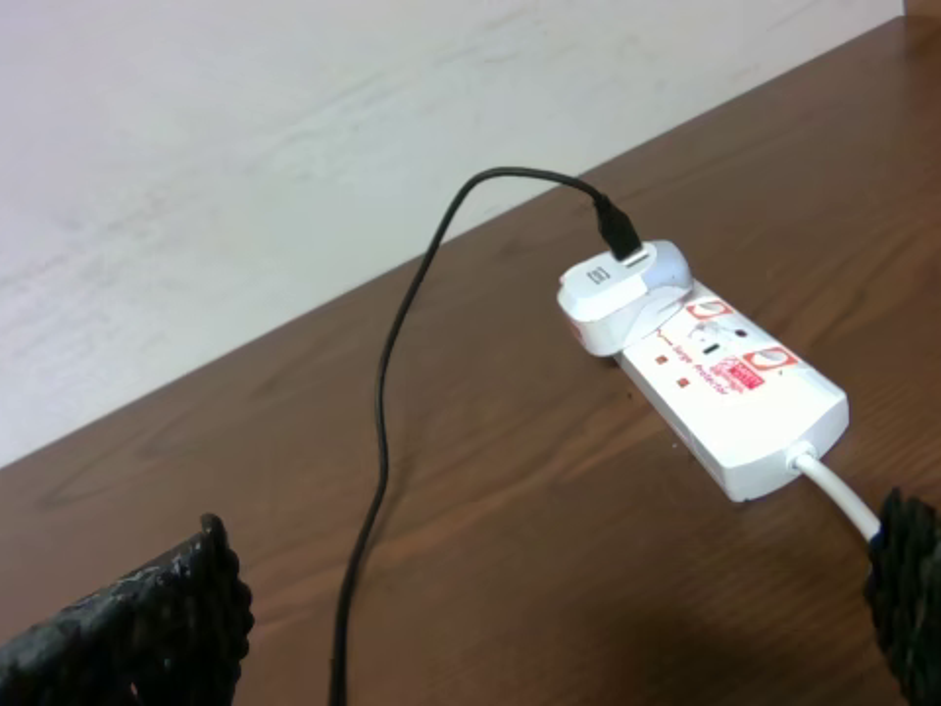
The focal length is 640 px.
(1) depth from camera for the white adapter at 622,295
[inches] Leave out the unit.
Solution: 12.6
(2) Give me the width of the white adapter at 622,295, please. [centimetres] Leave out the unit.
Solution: 6.6
